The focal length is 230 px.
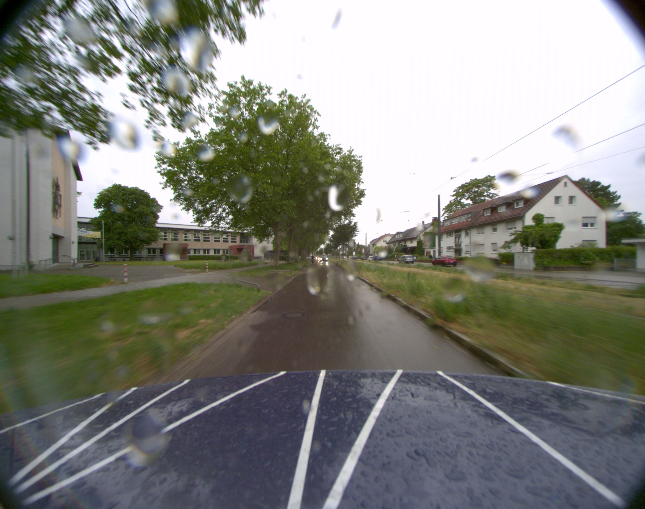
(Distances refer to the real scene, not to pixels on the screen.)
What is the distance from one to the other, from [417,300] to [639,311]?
218 inches

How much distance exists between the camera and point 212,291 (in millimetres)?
9158

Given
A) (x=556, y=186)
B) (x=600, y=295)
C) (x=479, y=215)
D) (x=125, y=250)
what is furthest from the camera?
(x=125, y=250)

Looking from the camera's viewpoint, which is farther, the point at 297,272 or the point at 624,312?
the point at 297,272

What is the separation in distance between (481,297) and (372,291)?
16.1 feet

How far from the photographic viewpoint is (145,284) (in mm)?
11698

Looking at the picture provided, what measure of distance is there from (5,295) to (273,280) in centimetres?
1011

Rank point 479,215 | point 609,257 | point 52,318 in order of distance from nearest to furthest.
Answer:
1. point 52,318
2. point 609,257
3. point 479,215

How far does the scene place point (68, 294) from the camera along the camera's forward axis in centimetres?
853

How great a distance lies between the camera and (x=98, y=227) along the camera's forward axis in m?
47.9

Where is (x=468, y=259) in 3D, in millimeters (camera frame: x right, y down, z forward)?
(19843, 379, 31096)

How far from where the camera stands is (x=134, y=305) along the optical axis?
6476 mm

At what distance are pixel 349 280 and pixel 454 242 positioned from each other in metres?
36.6

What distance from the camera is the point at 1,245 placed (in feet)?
56.3

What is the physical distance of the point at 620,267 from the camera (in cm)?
1930

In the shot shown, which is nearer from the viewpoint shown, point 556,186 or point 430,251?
point 556,186

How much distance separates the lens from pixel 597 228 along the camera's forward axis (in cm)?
2743

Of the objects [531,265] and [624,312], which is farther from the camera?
[531,265]

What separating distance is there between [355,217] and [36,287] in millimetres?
26932

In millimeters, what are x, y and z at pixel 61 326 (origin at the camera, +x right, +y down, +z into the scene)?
(-5174, 1379, 4473)

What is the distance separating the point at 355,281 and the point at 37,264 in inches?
1000

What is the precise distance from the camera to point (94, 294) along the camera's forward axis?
865 cm

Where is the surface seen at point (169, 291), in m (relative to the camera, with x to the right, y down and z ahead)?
(-6.12, 1.37, 8.97)
